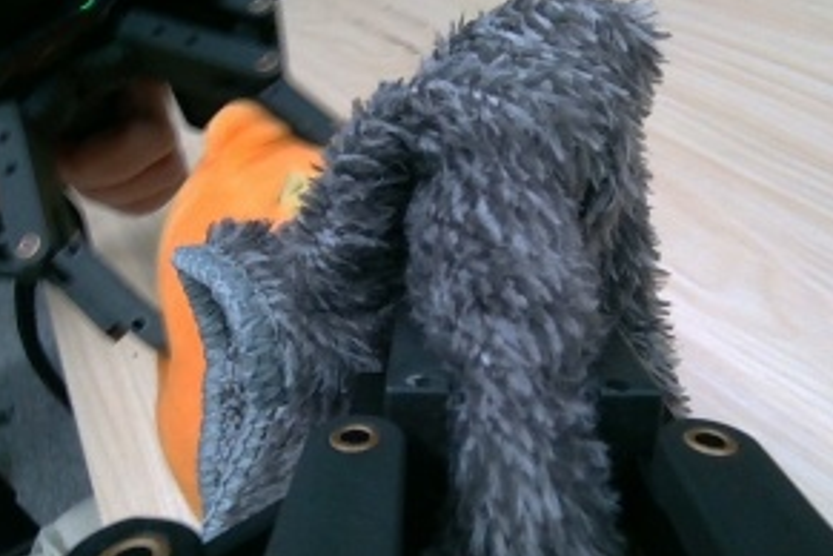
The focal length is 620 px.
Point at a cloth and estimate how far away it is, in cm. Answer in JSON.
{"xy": [516, 236], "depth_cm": 7.6}
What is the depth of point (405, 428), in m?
0.07
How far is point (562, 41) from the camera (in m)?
0.08
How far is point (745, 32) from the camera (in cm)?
34.1
